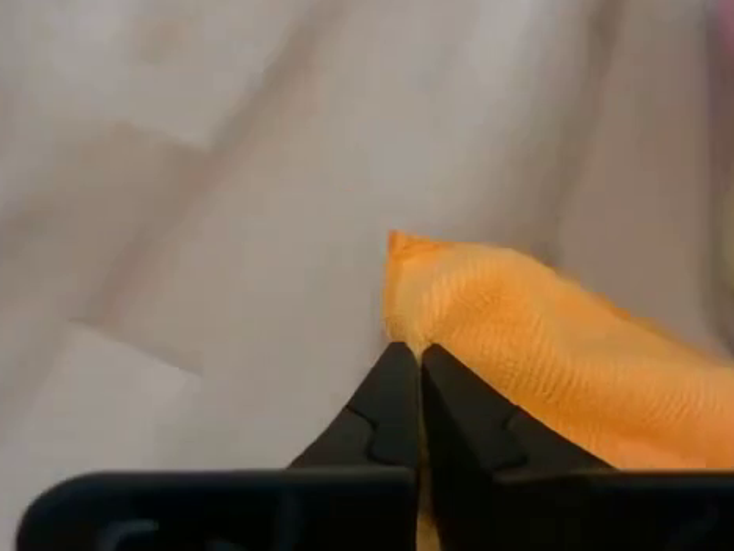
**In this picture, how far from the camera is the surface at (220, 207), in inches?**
7.5 in from the camera.

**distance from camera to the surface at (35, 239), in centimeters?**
Roughly 18.0 cm.

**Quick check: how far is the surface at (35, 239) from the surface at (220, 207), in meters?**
Estimated: 0.064 m.

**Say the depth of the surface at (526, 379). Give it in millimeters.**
The surface at (526, 379) sits about 128 mm away.

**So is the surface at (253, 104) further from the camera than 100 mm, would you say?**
yes

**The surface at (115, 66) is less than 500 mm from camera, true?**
yes

